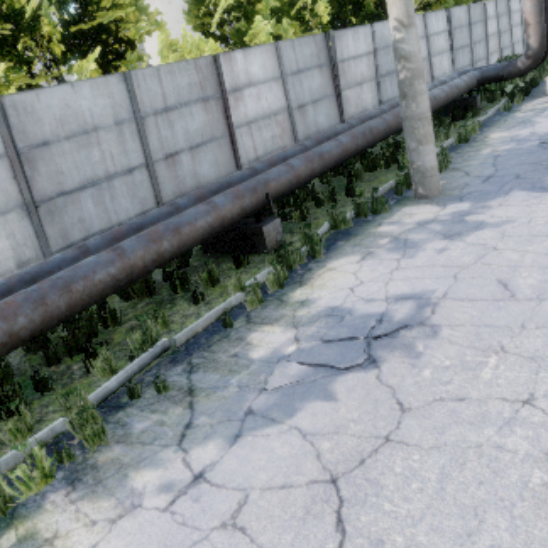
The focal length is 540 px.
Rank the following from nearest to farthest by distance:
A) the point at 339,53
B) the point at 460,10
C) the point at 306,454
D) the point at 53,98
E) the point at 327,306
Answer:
the point at 306,454 < the point at 327,306 < the point at 53,98 < the point at 339,53 < the point at 460,10

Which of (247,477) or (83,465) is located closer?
(247,477)

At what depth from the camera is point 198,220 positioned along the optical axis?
323 inches

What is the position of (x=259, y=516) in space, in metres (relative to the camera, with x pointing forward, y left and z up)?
(4.02, 0.13, -1.75)

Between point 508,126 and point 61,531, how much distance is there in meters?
15.3

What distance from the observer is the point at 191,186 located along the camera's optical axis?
40.1ft

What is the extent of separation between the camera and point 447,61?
84.7 feet

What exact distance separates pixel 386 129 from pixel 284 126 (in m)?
3.10

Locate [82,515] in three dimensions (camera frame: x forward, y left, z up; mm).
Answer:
(4350, 1581, -1962)

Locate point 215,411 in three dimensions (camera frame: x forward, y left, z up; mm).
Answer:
(5373, 600, -1351)

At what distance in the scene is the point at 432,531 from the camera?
3.67 meters

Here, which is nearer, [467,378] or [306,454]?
[306,454]

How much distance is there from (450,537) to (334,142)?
9.23 metres

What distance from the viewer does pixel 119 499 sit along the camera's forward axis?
444cm

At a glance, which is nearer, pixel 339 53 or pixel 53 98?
pixel 53 98

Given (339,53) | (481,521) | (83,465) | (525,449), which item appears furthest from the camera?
(339,53)

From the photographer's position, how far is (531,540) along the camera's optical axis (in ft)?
11.5

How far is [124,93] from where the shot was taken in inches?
410

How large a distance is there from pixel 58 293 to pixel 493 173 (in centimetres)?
893

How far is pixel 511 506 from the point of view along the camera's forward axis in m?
3.75

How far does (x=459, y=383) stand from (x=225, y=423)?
213 cm

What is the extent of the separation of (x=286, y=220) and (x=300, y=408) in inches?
261

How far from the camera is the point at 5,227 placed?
865 centimetres
